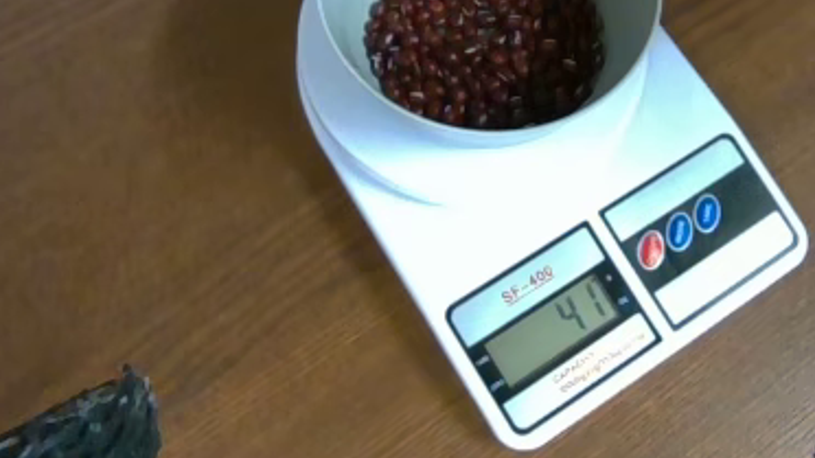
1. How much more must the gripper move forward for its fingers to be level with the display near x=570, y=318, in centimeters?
Roughly 15.4 cm.
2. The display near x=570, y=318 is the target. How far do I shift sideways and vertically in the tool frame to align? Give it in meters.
The sideways and vertical offset from the gripper's axis to the display near x=570, y=318 is 0.028 m right and 0.100 m down.
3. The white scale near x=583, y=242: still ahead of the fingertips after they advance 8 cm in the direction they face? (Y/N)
Y
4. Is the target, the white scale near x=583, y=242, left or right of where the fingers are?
Pretty sure it's right.
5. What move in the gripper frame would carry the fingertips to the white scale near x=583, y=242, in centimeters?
The gripper should go 3.4 cm right, 7.6 cm down and 17.3 cm forward.
